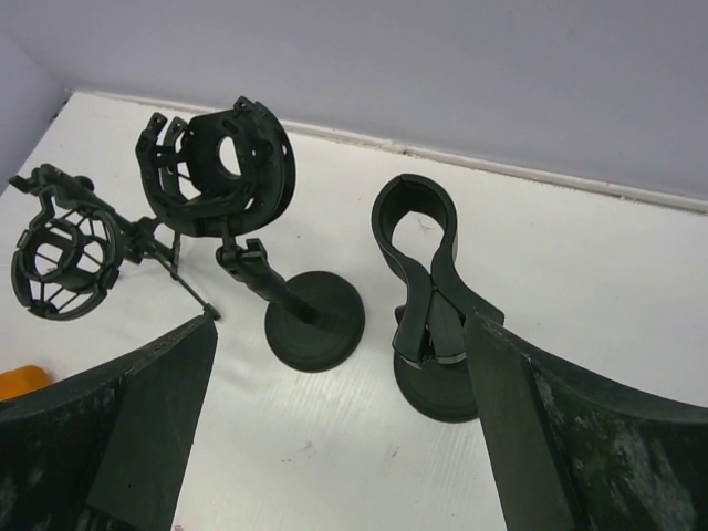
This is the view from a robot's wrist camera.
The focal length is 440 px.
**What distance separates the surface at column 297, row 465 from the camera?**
0.420 m

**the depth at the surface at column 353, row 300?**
0.458 m

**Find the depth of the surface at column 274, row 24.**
0.446 m

